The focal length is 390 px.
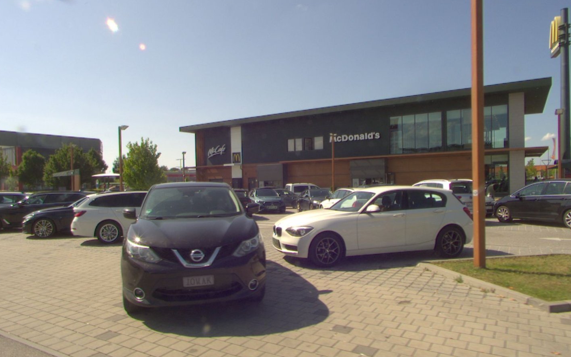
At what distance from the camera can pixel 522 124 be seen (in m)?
35.0

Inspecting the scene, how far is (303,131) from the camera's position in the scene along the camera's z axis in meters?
45.5

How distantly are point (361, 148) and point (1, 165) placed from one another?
57.6 metres

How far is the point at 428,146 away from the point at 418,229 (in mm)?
33117

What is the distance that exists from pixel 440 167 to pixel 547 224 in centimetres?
2412

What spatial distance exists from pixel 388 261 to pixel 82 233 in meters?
8.10

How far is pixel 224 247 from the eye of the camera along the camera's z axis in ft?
15.0

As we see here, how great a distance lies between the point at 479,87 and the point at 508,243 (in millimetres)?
5334

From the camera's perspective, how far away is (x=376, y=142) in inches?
1624

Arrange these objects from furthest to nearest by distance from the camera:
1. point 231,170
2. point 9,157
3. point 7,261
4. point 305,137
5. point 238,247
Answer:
1. point 9,157
2. point 231,170
3. point 305,137
4. point 7,261
5. point 238,247

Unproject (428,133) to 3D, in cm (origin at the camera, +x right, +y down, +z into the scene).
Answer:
(1369, -416, 3883)

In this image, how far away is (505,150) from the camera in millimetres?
34168

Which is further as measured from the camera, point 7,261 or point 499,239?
point 499,239

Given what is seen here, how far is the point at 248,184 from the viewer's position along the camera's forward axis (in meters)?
49.5

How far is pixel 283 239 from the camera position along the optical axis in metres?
7.62

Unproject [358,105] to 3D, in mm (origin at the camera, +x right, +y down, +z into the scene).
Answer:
(7315, -7082, 40389)

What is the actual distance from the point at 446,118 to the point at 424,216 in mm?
33027

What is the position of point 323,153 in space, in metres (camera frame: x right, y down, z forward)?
(4.18, -2.65, 44.23)

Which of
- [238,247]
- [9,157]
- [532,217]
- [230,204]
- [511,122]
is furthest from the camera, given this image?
[9,157]

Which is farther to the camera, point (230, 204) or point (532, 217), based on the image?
point (532, 217)

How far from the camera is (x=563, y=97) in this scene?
46656 mm

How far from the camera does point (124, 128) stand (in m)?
27.6

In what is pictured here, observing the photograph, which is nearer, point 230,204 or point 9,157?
point 230,204
